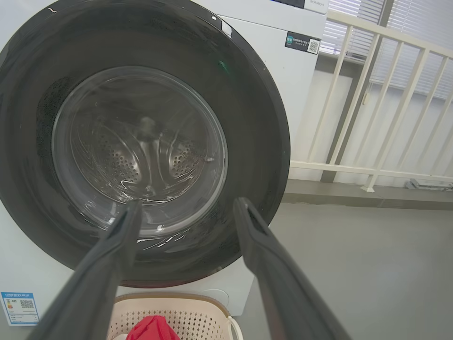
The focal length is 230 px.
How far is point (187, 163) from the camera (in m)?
0.475
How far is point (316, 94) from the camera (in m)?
1.435
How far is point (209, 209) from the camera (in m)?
0.461
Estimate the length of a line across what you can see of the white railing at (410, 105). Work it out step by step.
Physical size: about 92.6 cm
Opposite edges: (393, 176), (427, 42)
Apparent size = sqrt((427 - 393)^2 + (176 - 42)^2) = 138 px
